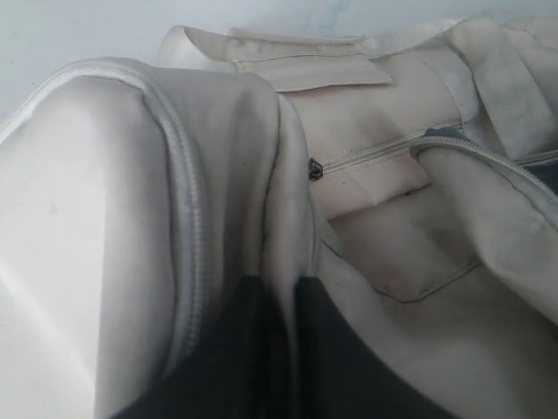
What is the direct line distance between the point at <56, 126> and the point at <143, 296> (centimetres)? around 4.6 cm
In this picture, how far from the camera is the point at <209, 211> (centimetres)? around 10.8 cm
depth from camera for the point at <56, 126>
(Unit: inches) around 4.1 in
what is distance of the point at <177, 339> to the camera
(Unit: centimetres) around 9.4 cm
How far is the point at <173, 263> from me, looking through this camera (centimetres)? around 9.9 cm
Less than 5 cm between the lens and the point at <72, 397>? no
